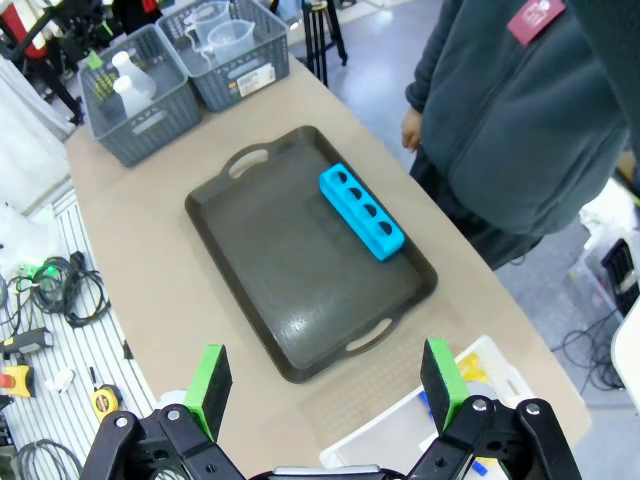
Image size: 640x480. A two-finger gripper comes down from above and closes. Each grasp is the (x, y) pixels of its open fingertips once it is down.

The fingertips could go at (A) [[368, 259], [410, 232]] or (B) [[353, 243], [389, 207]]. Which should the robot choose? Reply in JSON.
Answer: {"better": "B", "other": "off_balance"}

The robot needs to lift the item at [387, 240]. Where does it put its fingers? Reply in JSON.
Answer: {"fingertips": [[336, 222], [374, 190]]}

